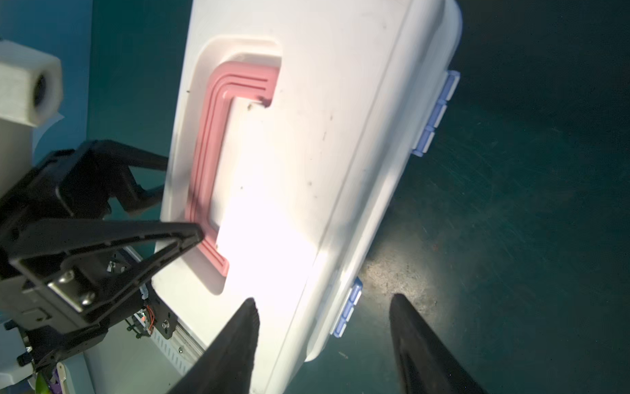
The distance from the camera to pixel (290, 222) comes out to 0.12 metres.
The distance from the camera to pixel (375, 138) comes out to 0.10 metres.
The distance from the camera to pixel (332, 30) comes out to 0.09 metres.
The distance from the camera to pixel (540, 33) comes out to 0.16 metres.
